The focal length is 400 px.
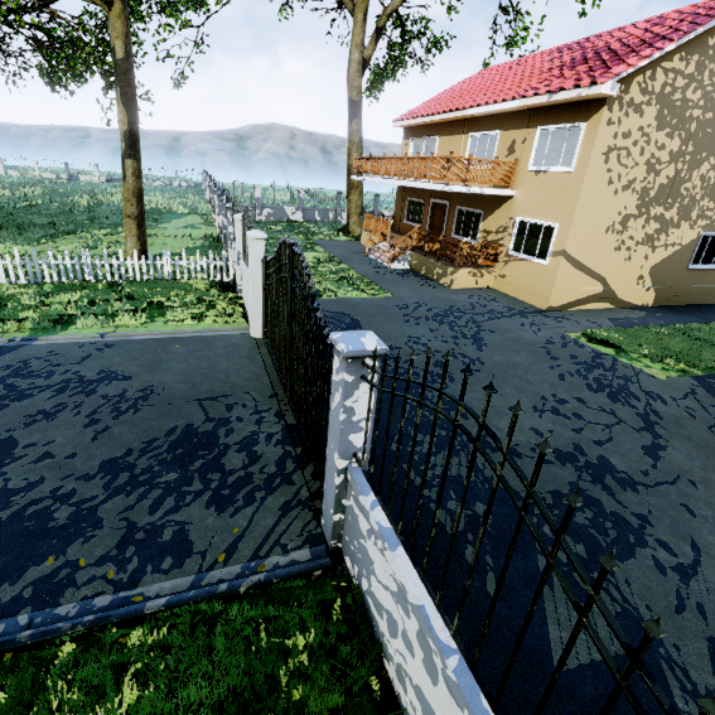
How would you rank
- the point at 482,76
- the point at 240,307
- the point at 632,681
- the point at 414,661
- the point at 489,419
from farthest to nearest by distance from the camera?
the point at 482,76 → the point at 240,307 → the point at 489,419 → the point at 632,681 → the point at 414,661

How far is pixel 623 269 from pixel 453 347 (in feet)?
29.1

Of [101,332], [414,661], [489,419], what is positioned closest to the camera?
[414,661]

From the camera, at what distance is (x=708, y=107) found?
1313 cm

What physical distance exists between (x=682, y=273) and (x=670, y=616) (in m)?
16.2

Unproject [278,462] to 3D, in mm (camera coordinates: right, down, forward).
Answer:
(-1157, 1504, 5849)

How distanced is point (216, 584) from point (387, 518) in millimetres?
2052

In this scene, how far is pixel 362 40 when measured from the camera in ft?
73.0

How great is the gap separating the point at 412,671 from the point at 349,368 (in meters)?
2.38

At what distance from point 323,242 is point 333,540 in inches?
830

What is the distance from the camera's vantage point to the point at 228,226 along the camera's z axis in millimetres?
14788

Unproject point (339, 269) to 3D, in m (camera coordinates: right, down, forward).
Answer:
(-0.80, -3.87, 17.44)

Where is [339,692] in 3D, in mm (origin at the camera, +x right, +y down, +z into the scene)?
(-150, 2709, 3365)

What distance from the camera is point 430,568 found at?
181 inches

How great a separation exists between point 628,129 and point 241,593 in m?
15.7

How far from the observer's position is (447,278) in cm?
1637

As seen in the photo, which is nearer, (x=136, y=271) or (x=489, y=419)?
(x=489, y=419)

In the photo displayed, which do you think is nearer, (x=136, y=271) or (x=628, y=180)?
(x=136, y=271)

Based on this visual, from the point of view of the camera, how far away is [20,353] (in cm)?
804

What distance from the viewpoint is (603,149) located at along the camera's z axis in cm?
1238

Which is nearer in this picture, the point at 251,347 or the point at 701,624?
the point at 701,624

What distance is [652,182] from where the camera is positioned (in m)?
13.6

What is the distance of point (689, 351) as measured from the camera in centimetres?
1172
